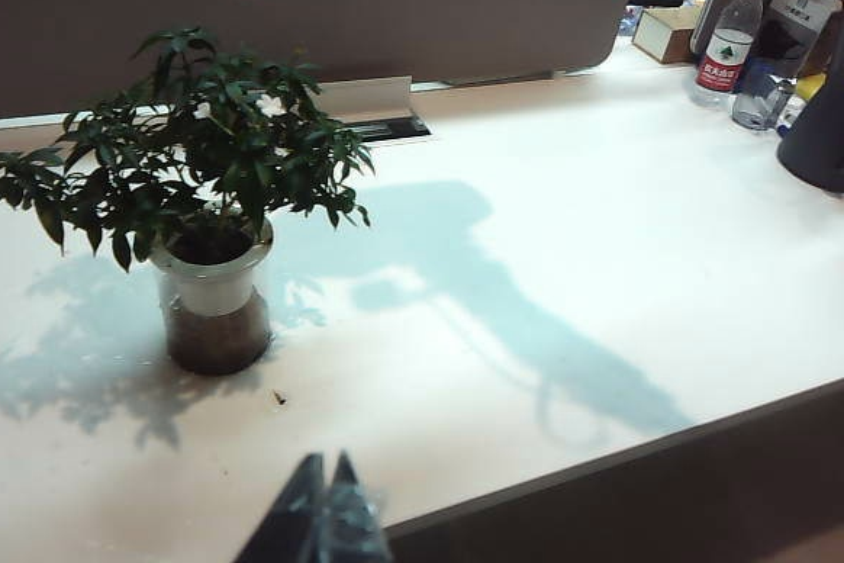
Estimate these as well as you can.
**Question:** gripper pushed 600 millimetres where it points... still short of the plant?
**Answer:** no

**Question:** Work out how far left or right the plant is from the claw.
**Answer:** left by 118 millimetres

